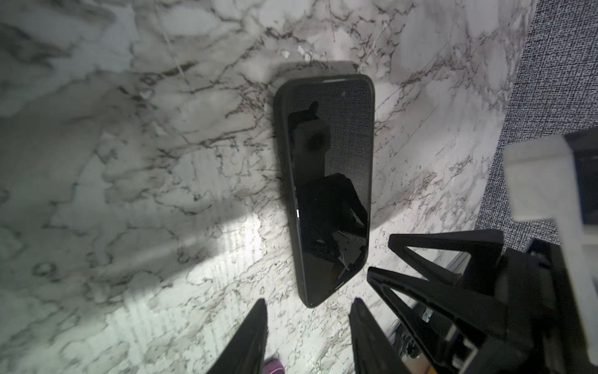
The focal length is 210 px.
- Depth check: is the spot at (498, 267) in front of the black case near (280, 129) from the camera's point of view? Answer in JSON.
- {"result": false}
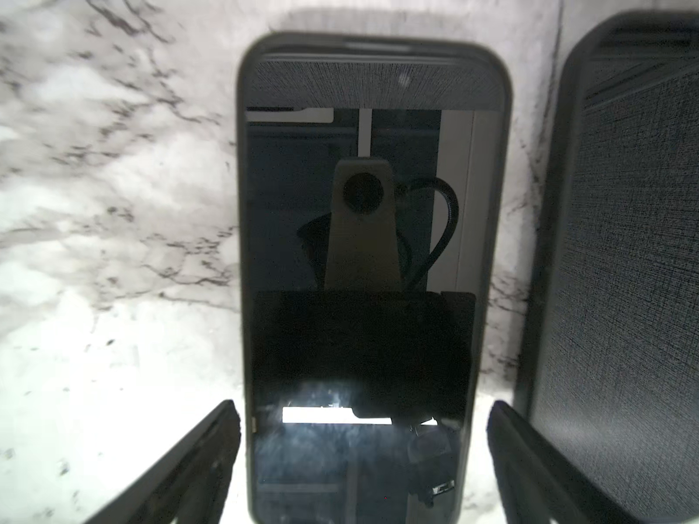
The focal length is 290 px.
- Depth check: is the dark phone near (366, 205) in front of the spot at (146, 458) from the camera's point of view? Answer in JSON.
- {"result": true}
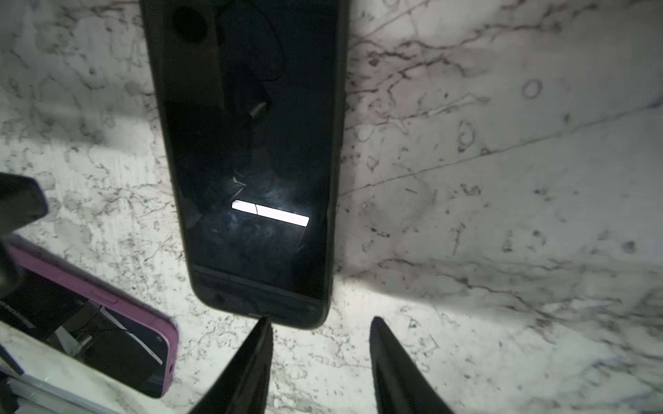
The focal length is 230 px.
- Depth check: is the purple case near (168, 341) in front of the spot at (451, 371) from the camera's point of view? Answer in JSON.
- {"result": false}
